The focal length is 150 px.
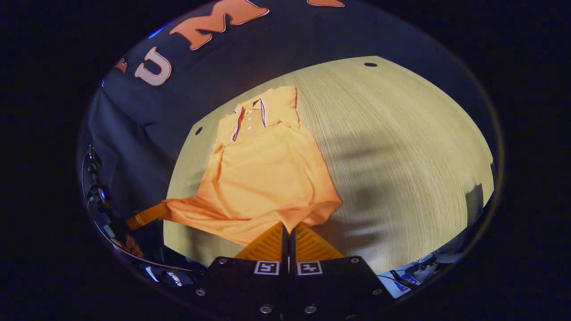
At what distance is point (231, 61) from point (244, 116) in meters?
0.332

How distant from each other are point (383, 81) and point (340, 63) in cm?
25.9

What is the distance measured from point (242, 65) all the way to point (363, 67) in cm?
47.2

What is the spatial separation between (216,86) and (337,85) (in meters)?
0.538

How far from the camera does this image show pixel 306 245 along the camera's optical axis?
3.79 inches

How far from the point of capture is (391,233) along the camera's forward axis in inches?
4.99

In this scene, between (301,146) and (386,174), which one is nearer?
(386,174)

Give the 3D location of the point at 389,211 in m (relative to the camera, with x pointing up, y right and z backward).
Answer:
(-0.071, 0.138, -0.145)

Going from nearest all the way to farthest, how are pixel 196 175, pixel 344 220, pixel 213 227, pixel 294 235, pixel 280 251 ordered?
1. pixel 280 251
2. pixel 294 235
3. pixel 344 220
4. pixel 213 227
5. pixel 196 175

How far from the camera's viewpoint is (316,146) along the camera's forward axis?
24.2 cm

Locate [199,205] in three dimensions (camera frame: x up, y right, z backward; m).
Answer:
(-0.098, -0.183, -0.249)

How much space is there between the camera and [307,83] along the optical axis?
39.1 cm

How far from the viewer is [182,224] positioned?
0.918 feet

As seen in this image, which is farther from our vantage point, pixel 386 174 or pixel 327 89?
pixel 327 89

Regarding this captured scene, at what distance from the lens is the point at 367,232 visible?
145mm

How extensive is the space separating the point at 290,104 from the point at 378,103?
20.9 cm

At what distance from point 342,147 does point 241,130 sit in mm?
266

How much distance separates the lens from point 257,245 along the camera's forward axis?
0.095 m

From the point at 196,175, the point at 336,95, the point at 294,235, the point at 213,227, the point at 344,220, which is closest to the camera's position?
the point at 294,235

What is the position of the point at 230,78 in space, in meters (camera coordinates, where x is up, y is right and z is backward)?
(0.437, -0.248, -0.495)

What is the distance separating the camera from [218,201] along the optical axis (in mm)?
250

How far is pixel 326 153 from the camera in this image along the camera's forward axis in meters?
0.231

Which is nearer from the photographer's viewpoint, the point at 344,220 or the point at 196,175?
the point at 344,220
